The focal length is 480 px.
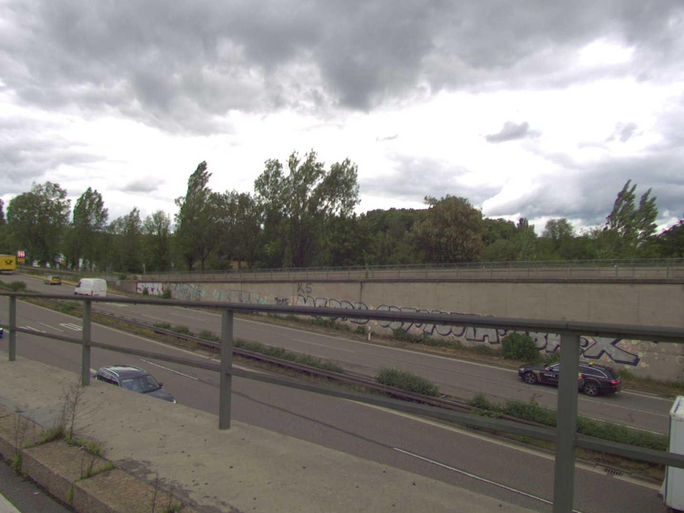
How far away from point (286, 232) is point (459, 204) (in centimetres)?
2210

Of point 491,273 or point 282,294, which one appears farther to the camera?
point 282,294

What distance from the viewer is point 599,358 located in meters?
30.4

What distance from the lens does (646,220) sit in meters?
44.0

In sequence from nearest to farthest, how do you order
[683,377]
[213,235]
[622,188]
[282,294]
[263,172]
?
[683,377], [622,188], [282,294], [213,235], [263,172]

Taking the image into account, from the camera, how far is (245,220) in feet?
204

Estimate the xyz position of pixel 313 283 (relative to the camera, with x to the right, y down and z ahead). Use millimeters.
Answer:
(-2675, 2465, 44515)

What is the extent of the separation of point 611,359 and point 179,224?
188ft

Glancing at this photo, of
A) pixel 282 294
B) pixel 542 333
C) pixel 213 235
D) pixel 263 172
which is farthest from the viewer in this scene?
pixel 263 172

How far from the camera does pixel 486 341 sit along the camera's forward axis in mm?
34536

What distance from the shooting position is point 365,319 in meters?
40.8

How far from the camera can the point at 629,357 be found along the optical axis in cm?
2942

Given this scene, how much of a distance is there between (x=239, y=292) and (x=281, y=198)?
1626 centimetres

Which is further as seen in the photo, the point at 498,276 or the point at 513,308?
the point at 498,276

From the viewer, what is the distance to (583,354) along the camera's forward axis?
101ft

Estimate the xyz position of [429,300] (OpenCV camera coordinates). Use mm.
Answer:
(6632, 3278, 37170)

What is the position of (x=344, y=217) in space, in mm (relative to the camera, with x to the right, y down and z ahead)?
(262, -4483, 56181)

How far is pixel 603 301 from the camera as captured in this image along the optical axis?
3029 centimetres

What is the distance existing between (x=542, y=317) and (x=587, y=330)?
2695 millimetres

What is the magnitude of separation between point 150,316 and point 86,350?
1712 centimetres

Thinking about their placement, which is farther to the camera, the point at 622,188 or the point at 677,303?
the point at 622,188

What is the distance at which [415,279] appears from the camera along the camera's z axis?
45540 mm

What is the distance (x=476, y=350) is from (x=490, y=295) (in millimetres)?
3872
